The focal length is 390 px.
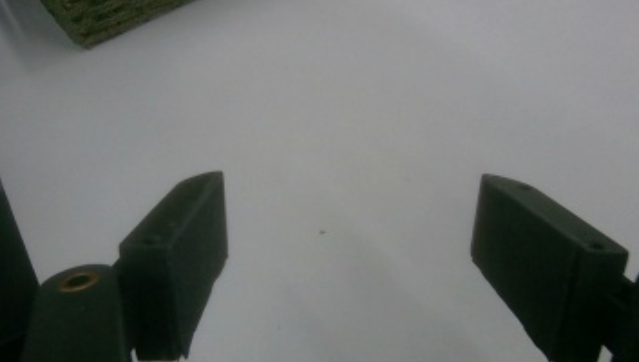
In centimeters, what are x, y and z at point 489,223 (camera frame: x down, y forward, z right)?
(1.0, 9.4, 4.0)

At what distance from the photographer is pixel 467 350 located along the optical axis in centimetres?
18.0

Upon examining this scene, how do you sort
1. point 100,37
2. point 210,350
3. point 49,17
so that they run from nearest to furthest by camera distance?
1. point 210,350
2. point 100,37
3. point 49,17

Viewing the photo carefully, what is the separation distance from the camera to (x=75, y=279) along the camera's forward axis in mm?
67

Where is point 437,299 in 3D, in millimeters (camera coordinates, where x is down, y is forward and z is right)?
(58, 193, 57)

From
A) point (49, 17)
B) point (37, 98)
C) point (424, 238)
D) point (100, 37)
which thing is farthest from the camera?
point (49, 17)

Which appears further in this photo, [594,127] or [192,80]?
[192,80]

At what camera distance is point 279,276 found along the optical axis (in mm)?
204

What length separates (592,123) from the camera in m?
0.25

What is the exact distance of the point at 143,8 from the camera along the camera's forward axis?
327 millimetres

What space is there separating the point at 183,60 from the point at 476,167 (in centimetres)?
23.0

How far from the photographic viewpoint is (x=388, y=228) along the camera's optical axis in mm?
217

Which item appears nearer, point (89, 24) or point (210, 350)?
point (210, 350)

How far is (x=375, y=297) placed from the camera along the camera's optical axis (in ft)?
0.64

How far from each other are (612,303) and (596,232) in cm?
1.2

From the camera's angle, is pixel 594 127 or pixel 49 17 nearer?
pixel 594 127

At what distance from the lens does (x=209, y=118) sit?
0.27 meters

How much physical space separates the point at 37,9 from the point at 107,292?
40.9cm

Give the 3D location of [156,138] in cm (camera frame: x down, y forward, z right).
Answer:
(-2.9, 26.1, -10.9)

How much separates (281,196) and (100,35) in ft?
0.72

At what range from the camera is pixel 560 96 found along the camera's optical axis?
269 millimetres

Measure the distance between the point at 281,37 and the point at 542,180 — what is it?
0.22 m

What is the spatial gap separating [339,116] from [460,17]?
15.3 cm
